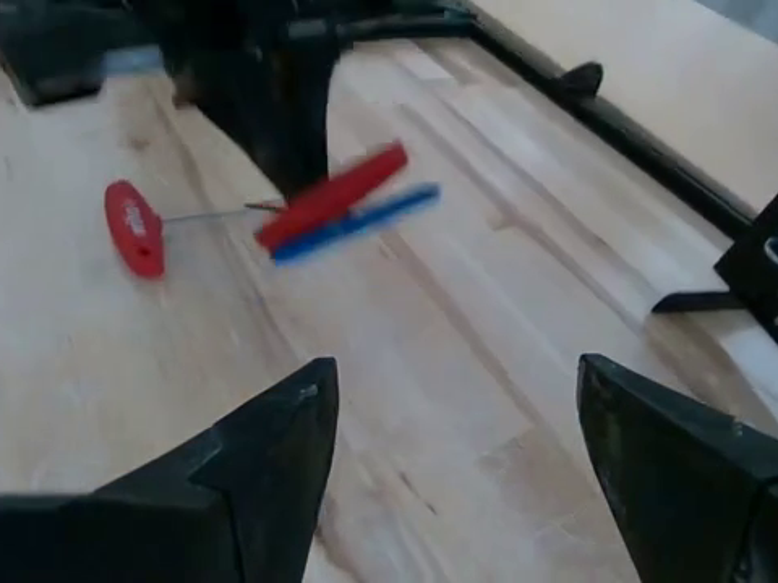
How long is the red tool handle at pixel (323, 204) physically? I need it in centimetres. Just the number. 7
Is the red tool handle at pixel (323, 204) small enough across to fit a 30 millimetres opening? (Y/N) Y
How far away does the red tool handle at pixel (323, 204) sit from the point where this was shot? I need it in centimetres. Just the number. 21
